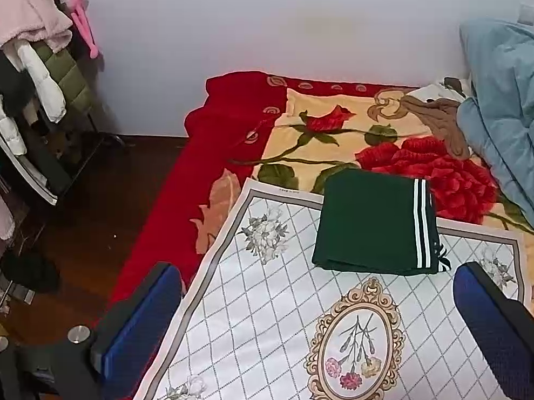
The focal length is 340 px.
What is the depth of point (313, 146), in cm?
111.0
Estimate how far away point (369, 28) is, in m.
1.257
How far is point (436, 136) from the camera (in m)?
1.108
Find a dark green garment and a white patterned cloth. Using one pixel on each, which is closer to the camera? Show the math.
Dark green garment: at (376, 225), depth: about 84.6 cm
White patterned cloth: at (292, 367), depth: about 60.4 cm
Depths: 60.4 < 84.6
Closer to the camera: white patterned cloth
